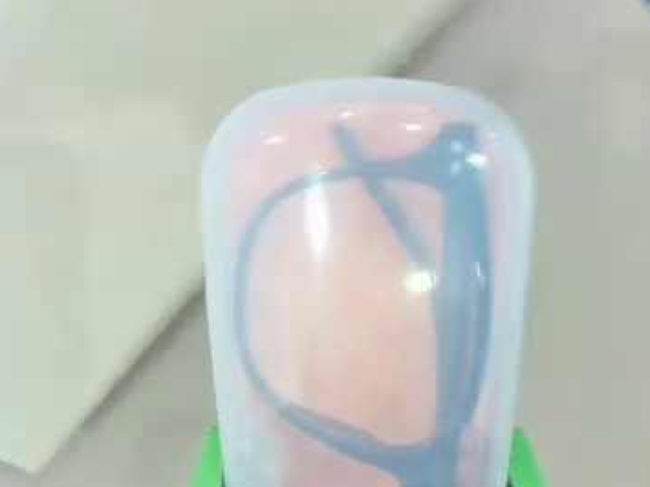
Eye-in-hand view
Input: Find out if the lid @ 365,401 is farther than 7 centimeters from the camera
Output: Yes
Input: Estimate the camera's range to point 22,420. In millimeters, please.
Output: About 274 millimeters
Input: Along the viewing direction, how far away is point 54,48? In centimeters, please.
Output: About 21.4 centimeters
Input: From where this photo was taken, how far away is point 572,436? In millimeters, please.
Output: About 342 millimeters
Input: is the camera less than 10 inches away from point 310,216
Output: Yes
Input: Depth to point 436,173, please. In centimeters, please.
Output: About 11.5 centimeters
